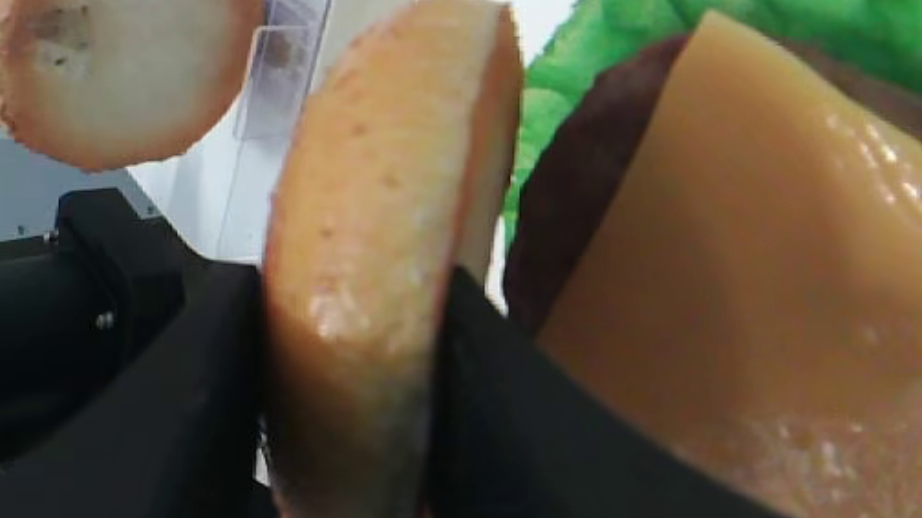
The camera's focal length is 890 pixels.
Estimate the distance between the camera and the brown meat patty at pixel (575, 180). 16.7 centimetres
